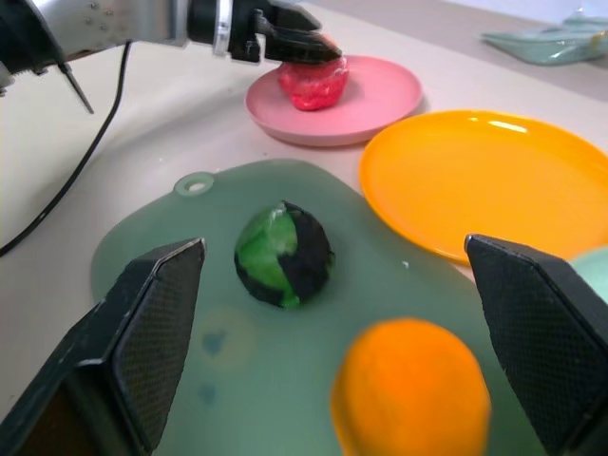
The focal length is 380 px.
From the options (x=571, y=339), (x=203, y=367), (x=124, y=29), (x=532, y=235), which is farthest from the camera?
(x=124, y=29)

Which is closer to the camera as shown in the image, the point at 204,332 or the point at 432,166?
the point at 204,332

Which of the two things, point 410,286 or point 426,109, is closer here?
point 410,286

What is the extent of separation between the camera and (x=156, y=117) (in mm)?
441

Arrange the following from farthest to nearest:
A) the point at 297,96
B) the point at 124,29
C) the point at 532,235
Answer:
the point at 297,96 → the point at 124,29 → the point at 532,235

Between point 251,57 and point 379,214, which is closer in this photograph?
point 379,214

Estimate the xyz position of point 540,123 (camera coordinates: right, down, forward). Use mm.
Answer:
(215, -93, 331)

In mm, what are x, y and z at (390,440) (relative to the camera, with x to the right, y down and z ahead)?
(33, 76, 133)

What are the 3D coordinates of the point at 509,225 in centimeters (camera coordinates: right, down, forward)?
(15.2, -0.1, 26.8)

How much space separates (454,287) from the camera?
23.6 centimetres

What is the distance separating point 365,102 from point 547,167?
19.6cm

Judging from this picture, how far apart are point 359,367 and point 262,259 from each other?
3.08 inches

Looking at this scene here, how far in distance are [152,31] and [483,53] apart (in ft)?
1.39

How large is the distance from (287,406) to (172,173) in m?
0.24

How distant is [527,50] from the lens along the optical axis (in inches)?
18.85

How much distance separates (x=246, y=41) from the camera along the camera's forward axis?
1.137ft

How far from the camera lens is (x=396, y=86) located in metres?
0.43

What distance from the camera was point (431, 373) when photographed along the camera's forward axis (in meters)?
0.14

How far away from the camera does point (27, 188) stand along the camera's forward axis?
0.36m

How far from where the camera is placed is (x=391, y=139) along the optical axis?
1.144ft

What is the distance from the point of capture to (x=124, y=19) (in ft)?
1.02

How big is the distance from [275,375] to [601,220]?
24.5 centimetres
